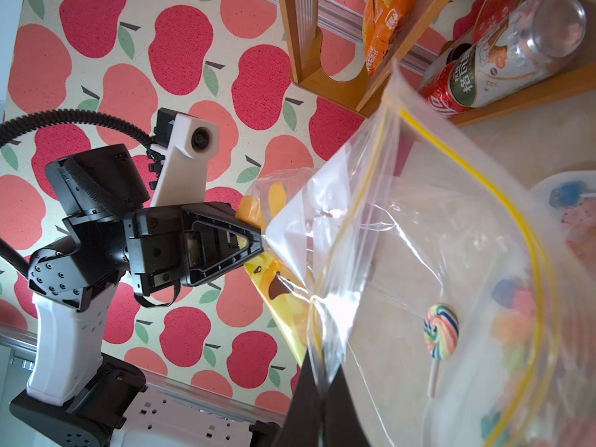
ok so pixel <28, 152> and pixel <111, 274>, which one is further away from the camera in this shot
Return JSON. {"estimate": "pixel <28, 152>"}
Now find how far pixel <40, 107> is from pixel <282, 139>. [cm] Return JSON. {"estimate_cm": 60.8}
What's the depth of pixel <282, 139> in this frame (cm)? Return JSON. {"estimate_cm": 63.6}
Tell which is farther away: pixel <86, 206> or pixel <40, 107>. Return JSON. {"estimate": "pixel <40, 107>"}
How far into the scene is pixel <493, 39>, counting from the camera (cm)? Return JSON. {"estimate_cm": 21.9}
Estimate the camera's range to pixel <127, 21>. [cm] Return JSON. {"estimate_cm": 61.6}
